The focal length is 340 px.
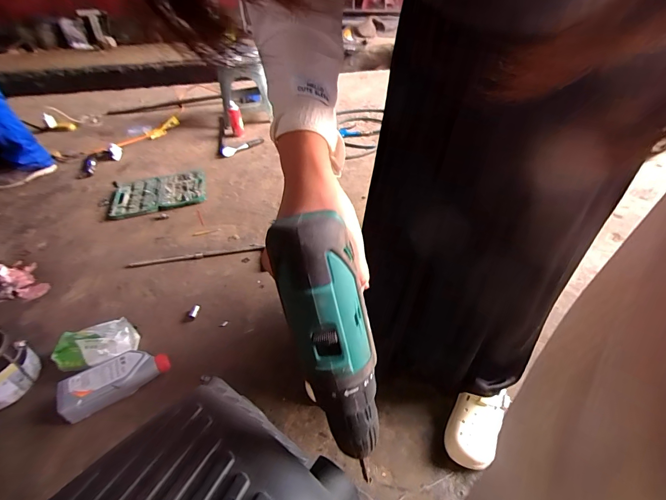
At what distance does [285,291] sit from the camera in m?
0.210

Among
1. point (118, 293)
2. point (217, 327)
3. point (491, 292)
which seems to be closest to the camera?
point (491, 292)

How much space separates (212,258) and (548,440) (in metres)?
1.211

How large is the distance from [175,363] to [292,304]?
84.9 centimetres

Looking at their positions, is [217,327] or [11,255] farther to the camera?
[11,255]

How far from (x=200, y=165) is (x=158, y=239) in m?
0.497

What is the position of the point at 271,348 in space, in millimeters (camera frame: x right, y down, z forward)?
(-164, 263, 914)

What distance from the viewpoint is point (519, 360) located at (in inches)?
28.28

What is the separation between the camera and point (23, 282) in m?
1.189

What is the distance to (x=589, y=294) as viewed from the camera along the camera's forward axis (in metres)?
0.135

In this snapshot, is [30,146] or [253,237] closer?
[253,237]

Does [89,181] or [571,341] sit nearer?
[571,341]

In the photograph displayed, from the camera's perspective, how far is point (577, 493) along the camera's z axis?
10.7 cm

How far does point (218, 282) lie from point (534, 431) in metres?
1.104

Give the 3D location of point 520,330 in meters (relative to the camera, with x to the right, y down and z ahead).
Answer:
(0.345, 0.148, 0.630)

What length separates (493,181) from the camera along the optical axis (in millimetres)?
501

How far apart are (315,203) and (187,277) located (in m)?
1.024

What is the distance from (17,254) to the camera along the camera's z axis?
52.18 inches

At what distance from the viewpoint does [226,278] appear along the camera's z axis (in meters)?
1.148

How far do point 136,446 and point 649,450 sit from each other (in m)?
0.333

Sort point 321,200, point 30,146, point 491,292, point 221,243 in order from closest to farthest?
1. point 321,200
2. point 491,292
3. point 221,243
4. point 30,146

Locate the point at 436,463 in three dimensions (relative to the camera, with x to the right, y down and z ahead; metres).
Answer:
(0.221, 0.456, 0.730)

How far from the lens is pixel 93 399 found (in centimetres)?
80.7
